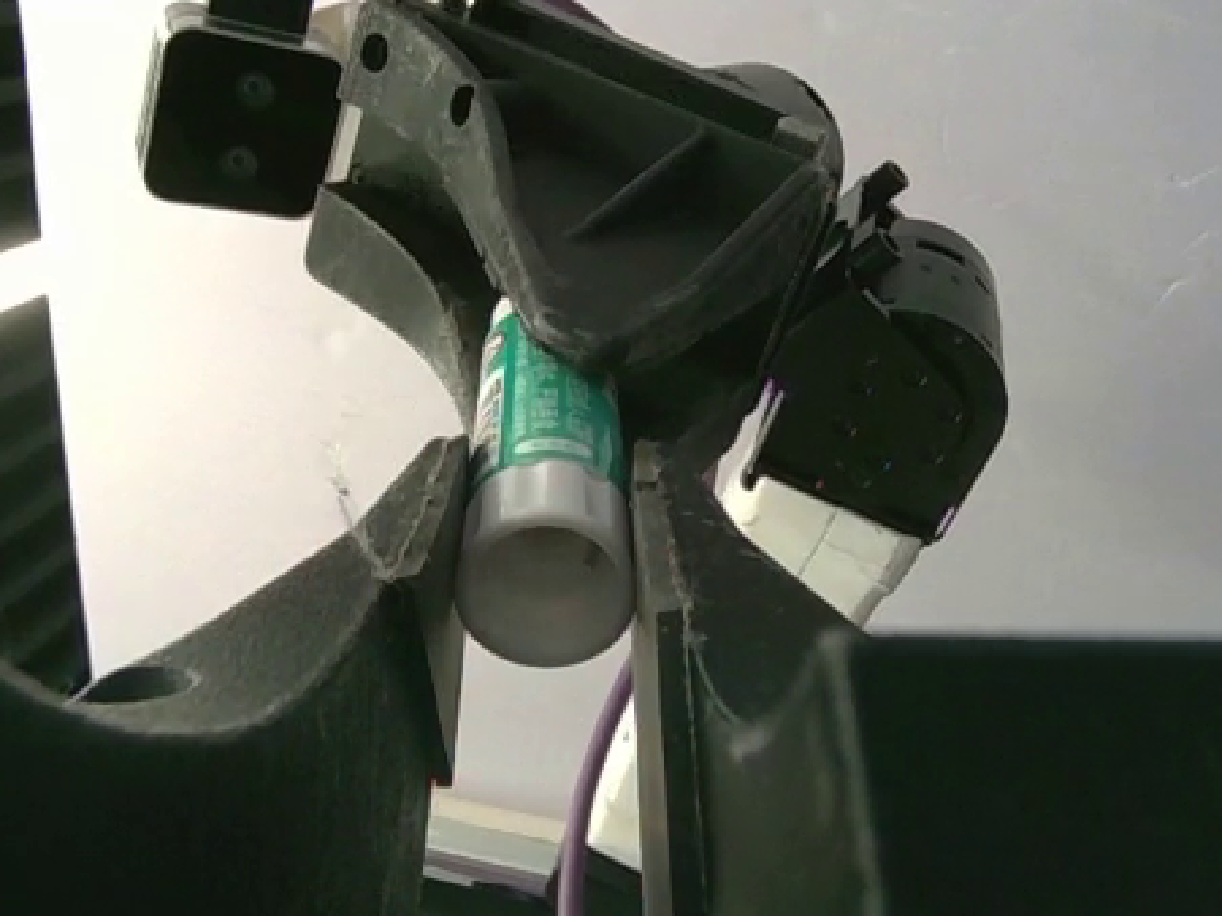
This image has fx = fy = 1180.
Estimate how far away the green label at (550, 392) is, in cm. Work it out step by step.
True size: about 1.8 cm
Edges: (481, 391), (611, 393)
Size in the image = sqrt((611 - 481)^2 + (393 - 391)^2) = 130 px
Distance from the camera = focal length * true size / size in the image = 1180 * 1.8 / 130 = 16.3 cm
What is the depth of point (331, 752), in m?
0.071
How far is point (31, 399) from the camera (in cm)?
264.8
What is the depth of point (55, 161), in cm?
80.3
